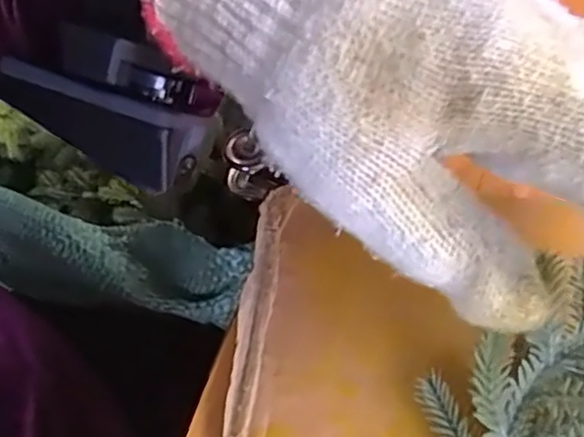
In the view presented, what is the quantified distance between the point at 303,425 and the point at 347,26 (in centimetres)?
11.6

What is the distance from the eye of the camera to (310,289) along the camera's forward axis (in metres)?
0.22

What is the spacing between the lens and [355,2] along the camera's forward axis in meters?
0.16

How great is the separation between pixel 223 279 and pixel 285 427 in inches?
3.22

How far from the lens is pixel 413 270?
0.579ft

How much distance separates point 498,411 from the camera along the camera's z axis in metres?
0.18

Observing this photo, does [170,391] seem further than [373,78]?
Yes

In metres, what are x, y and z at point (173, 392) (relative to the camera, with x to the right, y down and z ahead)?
(-0.070, 0.104, 0.387)

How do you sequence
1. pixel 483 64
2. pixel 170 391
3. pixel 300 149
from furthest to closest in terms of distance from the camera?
pixel 170 391
pixel 300 149
pixel 483 64

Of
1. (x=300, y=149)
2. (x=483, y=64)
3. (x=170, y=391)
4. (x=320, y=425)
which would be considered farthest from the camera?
(x=170, y=391)

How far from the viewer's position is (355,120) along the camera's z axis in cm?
16.2

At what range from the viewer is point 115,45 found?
196 millimetres

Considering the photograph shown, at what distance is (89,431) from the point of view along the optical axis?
32.5 centimetres

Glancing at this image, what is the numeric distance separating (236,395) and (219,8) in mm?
116

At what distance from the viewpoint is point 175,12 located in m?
0.19

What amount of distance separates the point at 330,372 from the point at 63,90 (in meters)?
0.12

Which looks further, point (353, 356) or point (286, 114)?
point (353, 356)

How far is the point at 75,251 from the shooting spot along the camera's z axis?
0.31 m

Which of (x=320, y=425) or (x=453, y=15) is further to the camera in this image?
(x=320, y=425)

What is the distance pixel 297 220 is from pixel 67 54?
0.10 metres

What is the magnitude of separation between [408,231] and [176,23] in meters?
0.09

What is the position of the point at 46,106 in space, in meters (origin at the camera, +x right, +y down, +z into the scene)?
(-0.080, -0.037, 0.219)

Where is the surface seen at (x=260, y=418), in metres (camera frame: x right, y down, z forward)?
(-0.009, 0.061, 0.198)
